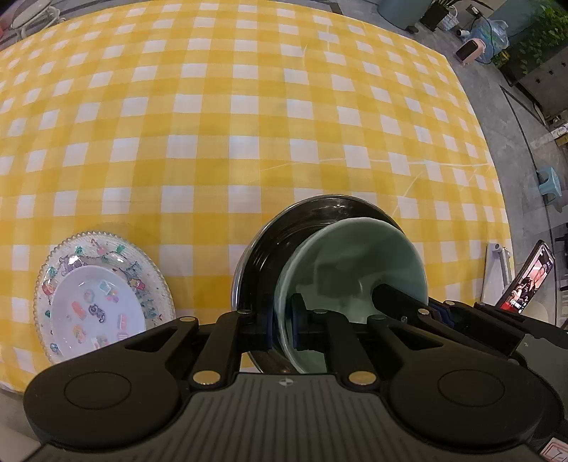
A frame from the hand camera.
**Question:** Tell which is farther away: the spot at column 180, row 307 or the spot at column 232, row 113.
**Answer:** the spot at column 232, row 113

**Question:** What distance separates the spot at column 96, row 68 from the spot at column 231, row 12 (mm)?
**Answer:** 199 mm

**Question:** So is the spot at column 489, row 184 further from the camera than 100 mm, would you say? (Y/N)
**Answer:** Y

**Question:** Need the closer of the spot at column 479, row 262 and the spot at column 96, row 68 to the camera.
**Answer:** the spot at column 96, row 68

**Question:** Let me know the depth of the spot at column 231, row 12. Answer in mm.
**Answer:** 269 mm

**Question:** How far is the spot at column 232, row 113 away from the spot at column 479, row 262 (mm)?
**Answer:** 352 mm

